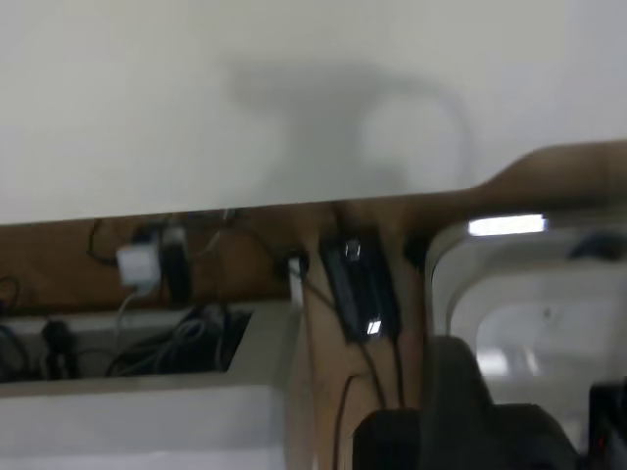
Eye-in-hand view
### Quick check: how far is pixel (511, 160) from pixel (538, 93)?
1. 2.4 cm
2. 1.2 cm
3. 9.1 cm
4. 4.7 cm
4

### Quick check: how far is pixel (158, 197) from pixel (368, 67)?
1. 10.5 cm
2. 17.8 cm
2

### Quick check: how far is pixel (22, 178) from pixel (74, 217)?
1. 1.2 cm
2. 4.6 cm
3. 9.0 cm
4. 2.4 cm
2

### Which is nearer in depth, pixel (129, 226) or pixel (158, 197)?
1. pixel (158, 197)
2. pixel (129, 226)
1

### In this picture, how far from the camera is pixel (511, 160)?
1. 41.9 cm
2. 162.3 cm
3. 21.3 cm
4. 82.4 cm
1

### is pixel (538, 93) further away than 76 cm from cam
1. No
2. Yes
1

